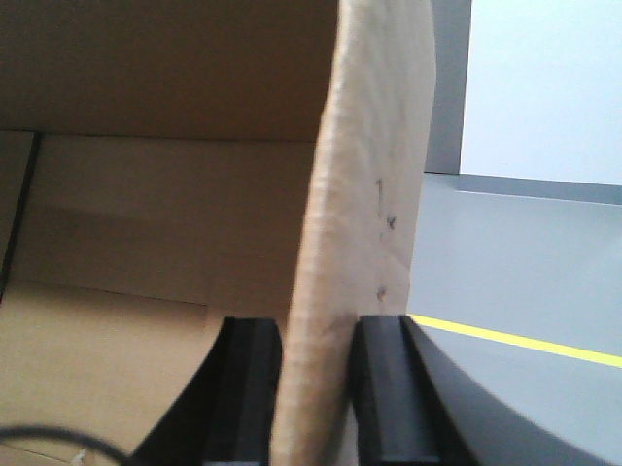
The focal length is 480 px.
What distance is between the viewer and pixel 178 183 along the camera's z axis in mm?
389

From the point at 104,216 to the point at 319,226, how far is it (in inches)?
13.91

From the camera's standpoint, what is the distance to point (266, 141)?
40.1cm

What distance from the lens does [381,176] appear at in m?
0.132

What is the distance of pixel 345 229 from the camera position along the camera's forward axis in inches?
3.86

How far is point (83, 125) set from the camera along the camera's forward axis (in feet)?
1.444

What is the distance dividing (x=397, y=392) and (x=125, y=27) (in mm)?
212

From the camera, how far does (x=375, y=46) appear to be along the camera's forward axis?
0.365ft

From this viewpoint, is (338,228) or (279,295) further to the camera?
(279,295)

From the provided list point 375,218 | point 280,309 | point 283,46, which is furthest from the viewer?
point 280,309

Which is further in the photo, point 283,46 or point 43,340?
point 43,340

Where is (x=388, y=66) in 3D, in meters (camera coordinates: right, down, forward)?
(0.020, -0.039, 0.127)

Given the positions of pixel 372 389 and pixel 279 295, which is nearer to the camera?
pixel 372 389

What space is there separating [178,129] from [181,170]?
0.130 feet

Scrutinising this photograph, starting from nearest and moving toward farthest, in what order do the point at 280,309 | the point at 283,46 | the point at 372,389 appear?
1. the point at 372,389
2. the point at 283,46
3. the point at 280,309

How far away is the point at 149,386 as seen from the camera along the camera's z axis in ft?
1.160

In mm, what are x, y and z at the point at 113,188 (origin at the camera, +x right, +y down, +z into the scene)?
(-164, -23, 410)

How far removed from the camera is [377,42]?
0.112m

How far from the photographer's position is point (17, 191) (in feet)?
1.413

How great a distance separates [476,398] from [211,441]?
4.1 cm

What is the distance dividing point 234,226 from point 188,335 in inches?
3.48

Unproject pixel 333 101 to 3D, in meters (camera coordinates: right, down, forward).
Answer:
(0.005, -0.023, 0.098)

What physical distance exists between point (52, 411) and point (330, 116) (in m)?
0.374
